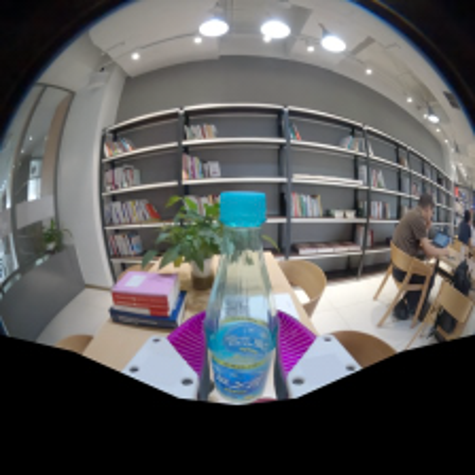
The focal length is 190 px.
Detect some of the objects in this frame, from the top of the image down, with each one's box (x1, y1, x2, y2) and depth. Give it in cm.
gray bookshelf: [100, 104, 454, 278]; 195.4 cm
green potted plant: [142, 195, 223, 291]; 58.4 cm
red book: [146, 204, 161, 218]; 191.5 cm
wooden chair: [280, 261, 327, 318]; 97.8 cm
red book: [112, 271, 180, 310]; 47.1 cm
dark blue book: [110, 291, 187, 329]; 45.9 cm
red book: [112, 305, 172, 318]; 46.8 cm
wooden chair: [331, 331, 397, 367]; 38.1 cm

